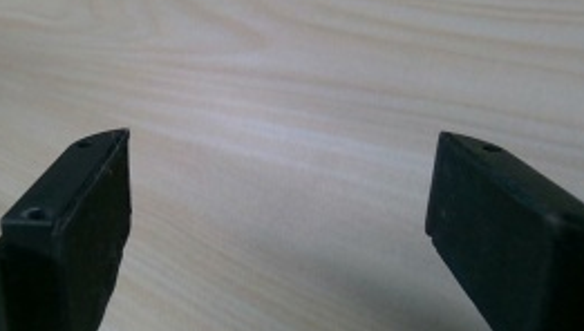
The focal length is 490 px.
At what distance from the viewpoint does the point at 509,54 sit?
0.164m

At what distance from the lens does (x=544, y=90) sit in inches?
6.09

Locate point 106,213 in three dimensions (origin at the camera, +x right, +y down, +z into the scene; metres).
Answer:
(-0.032, 0.008, 0.081)

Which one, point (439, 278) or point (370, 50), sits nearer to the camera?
point (439, 278)

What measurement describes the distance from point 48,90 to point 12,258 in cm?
18.3

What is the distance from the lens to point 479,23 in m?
0.172

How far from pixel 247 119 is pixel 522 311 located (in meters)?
0.119

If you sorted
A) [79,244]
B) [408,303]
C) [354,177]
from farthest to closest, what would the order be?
[354,177] → [408,303] → [79,244]

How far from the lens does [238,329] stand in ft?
0.475

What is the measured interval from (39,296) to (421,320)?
0.100m

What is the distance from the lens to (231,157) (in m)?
0.173

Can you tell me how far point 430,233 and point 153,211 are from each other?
10.1 centimetres

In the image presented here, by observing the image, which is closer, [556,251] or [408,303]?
[556,251]

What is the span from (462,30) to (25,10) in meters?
0.234

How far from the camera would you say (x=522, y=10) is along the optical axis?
17.1cm

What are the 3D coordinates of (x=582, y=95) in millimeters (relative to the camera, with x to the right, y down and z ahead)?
(84, -21, 151)

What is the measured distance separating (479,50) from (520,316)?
0.110 meters

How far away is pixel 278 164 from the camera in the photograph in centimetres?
16.7

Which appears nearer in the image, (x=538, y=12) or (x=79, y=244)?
(x=79, y=244)

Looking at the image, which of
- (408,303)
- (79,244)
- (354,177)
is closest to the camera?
(79,244)

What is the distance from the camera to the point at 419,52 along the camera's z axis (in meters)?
0.173

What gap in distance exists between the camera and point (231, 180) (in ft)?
0.555

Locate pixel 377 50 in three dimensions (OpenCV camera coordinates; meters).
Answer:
(0.030, -0.042, 0.178)
